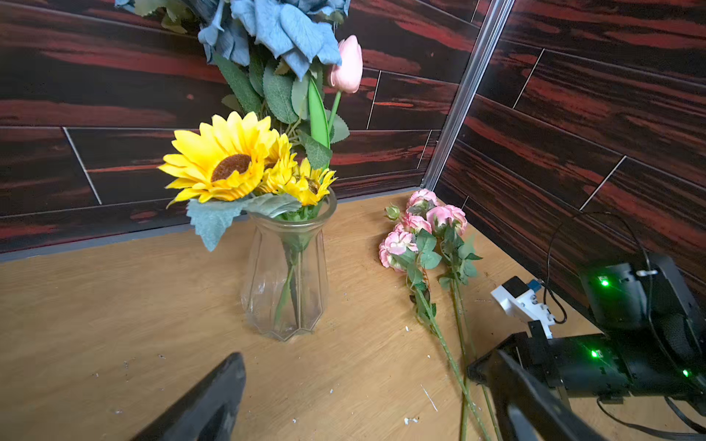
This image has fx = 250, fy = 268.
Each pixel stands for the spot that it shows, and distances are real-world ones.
Between the spot at (x=73, y=148) and the spot at (x=323, y=64), the distance is 35.2 cm.
The spot at (x=232, y=33) and the spot at (x=427, y=352) differ in depth, and the closer of them is the spot at (x=232, y=33).
When the spot at (x=272, y=79) and the spot at (x=73, y=148) are compared by camera distance, the farther is the spot at (x=73, y=148).
The distance from the spot at (x=272, y=79) to the spot at (x=427, y=352) is 36.2 cm.
